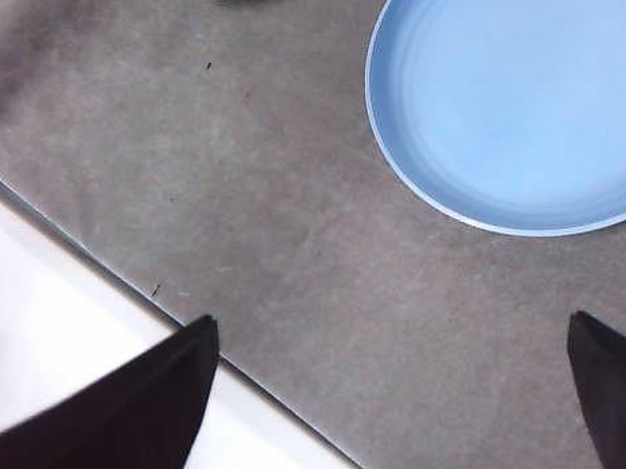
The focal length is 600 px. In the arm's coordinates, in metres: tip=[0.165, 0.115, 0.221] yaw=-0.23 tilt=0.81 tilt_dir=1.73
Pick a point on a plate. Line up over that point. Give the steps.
Plate: pixel (559, 70)
Where the gripper would land: (539, 386)
Error right in the picture ≈ 0.026 m
Error up in the picture ≈ 0.167 m
Picture right, in the arm's axes = (cos(yaw), sin(yaw)) = (cos(-0.23), sin(-0.23)) = (0.974, -0.228)
Picture up, in the arm's axes = (-sin(yaw), cos(yaw)) = (0.228, 0.974)
Move = error right · picture right + error up · picture up = 0.026 · (0.974, -0.228) + 0.167 · (0.228, 0.974) = (0.063, 0.157) m
Goal = tip + move = (0.165, 0.115) + (0.063, 0.157) = (0.228, 0.272) m
Distance to move = √(0.063² + 0.157²) = 0.169 m
Already lined up (within 0.02 m)? 0.169 ≥ 0.02, so no
